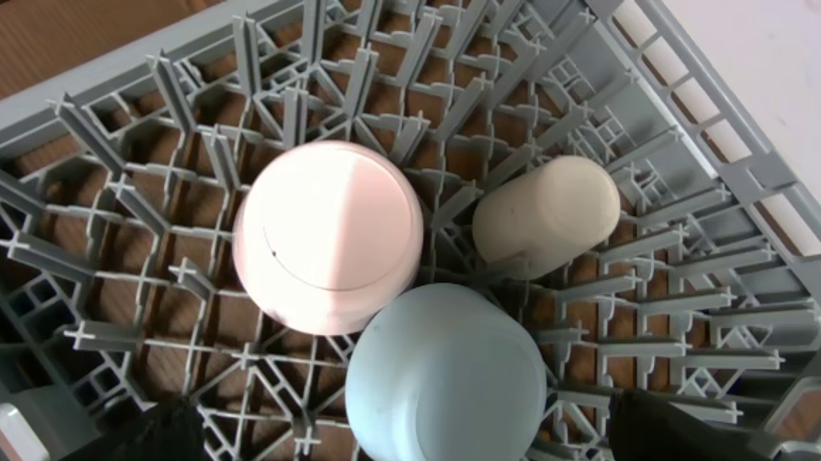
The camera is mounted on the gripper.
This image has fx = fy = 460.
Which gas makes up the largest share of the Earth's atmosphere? Nitrogen makes up the largest share of the Earth's atmosphere.
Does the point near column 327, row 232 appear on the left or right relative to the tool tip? left
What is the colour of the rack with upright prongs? The rack is grey.
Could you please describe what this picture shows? The picture shows a pale pink, a pale blue and a smaller cream-coloured rounded item resting among the prongs of a grey plastic rack, which stands on a brown wood-like surface.
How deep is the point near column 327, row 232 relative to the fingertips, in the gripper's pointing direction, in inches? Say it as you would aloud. six inches
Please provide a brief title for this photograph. Three Rounded Items in a Dish Rack
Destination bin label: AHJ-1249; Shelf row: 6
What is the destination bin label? AHJ-1249
